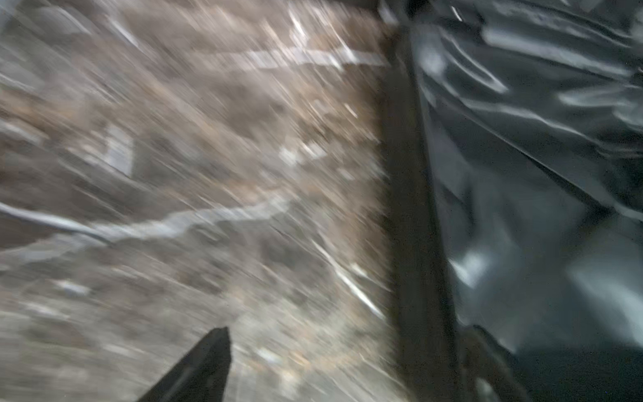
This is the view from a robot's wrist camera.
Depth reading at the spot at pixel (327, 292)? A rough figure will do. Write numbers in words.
Two hundred fifty-two millimetres
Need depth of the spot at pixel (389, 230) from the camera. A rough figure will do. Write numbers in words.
Two hundred eighty-three millimetres
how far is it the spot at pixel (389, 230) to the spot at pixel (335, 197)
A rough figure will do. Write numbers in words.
Sixty-four millimetres
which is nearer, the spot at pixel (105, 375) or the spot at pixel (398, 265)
The spot at pixel (105, 375)
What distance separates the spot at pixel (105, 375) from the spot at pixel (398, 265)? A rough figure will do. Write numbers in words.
Two hundred thirty-two millimetres
